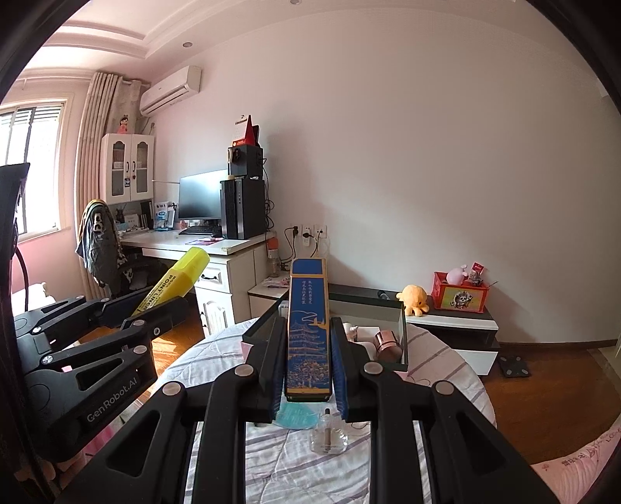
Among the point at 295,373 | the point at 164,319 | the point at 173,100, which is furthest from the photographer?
the point at 173,100

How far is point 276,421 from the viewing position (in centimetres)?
27.7

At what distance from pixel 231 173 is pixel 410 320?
1.320 meters

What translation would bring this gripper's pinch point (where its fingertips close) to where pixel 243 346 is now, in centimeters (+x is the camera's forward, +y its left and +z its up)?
(26.4, 11.0, -10.4)

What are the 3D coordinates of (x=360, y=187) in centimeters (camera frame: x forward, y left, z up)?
(140.3, -33.7, 48.5)

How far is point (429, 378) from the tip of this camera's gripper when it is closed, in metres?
0.336

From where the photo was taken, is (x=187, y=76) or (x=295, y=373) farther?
(x=187, y=76)

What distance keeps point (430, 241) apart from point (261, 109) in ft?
4.901

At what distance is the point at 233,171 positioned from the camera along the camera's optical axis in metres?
1.340

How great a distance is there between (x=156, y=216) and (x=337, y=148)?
6.055 feet

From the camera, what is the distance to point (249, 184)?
53.61 inches

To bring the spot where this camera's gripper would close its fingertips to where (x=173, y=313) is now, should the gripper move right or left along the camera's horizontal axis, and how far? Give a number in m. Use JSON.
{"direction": "left", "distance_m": 0.088}

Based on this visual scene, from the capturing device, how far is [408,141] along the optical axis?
48.28 inches

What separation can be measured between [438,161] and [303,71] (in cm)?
111.6

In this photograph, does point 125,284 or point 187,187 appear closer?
point 125,284

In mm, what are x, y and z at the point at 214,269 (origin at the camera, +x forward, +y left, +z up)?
(1245, 497, -19)

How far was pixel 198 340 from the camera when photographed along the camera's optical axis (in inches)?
61.99

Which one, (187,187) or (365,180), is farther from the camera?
(187,187)

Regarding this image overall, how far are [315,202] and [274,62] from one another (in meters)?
1.199

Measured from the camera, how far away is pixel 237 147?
4.277ft

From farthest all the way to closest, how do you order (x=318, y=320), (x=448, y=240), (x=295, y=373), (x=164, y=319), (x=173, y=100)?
(x=173, y=100)
(x=448, y=240)
(x=164, y=319)
(x=318, y=320)
(x=295, y=373)

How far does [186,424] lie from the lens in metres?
0.056

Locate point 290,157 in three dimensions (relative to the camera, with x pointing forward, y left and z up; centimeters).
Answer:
(150.2, 10.4, 72.8)

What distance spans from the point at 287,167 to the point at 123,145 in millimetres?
1719

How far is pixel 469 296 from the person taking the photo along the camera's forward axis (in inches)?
44.43

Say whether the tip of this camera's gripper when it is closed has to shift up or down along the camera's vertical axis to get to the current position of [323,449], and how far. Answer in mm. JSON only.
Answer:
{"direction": "down", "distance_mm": 183}

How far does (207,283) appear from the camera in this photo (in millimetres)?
1300
